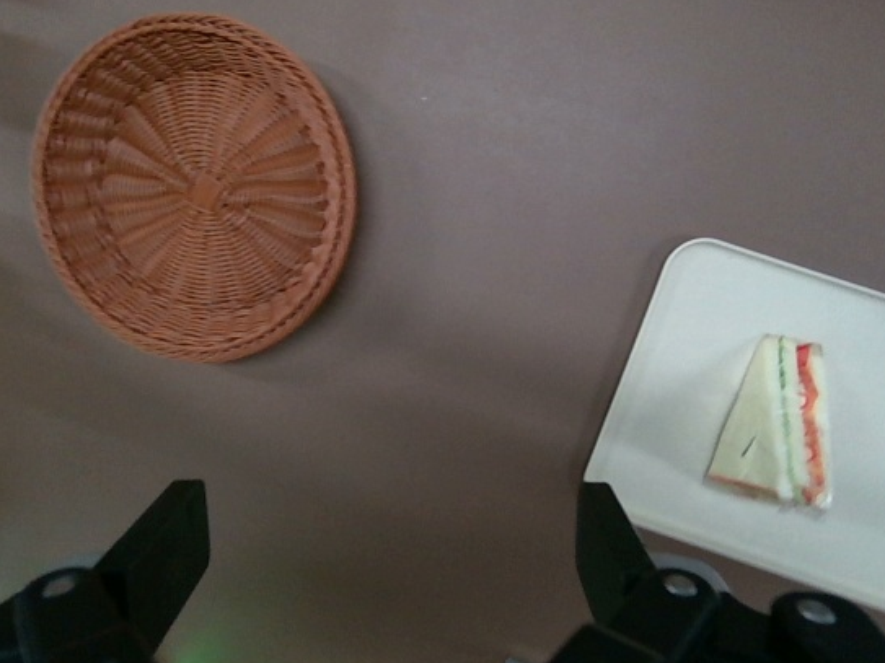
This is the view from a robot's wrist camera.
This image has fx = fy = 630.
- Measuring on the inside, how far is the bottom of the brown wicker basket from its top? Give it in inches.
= 1.7
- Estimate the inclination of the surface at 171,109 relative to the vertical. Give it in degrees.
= 88
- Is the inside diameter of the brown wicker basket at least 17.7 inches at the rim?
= No
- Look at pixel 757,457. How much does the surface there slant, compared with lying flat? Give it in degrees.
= 82
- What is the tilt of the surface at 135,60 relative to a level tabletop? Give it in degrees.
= 57
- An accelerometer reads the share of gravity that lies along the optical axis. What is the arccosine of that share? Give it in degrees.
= 14
